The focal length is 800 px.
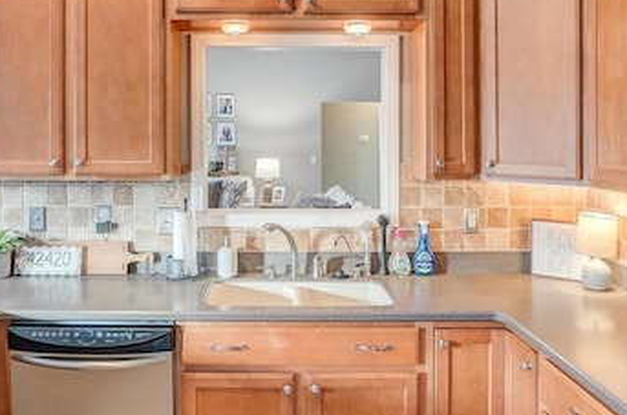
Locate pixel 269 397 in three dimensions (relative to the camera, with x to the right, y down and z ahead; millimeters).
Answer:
(-155, 674, 2818)

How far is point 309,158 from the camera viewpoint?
361 cm

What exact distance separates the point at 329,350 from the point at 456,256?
1.00 meters

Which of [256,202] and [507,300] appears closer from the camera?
[507,300]

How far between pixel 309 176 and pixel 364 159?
0.25 meters

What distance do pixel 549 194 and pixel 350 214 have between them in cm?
86

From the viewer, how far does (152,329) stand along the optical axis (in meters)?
2.75

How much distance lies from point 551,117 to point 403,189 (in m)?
0.78

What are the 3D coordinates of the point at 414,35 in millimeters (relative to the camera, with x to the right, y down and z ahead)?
(414, -721, 3524)

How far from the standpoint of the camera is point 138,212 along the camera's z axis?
3.50 metres

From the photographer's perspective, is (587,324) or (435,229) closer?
(587,324)

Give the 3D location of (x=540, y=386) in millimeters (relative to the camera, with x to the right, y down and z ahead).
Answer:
(685, 549, 2528)

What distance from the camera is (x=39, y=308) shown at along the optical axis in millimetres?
2735

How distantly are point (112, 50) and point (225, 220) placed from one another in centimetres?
89

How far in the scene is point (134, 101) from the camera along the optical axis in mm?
3148

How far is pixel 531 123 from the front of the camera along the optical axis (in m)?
3.08

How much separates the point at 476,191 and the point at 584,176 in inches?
29.7

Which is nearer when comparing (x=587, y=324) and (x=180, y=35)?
(x=587, y=324)

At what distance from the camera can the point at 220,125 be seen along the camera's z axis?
355 centimetres

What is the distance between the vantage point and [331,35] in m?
3.56

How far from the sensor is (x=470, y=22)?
3.34 metres
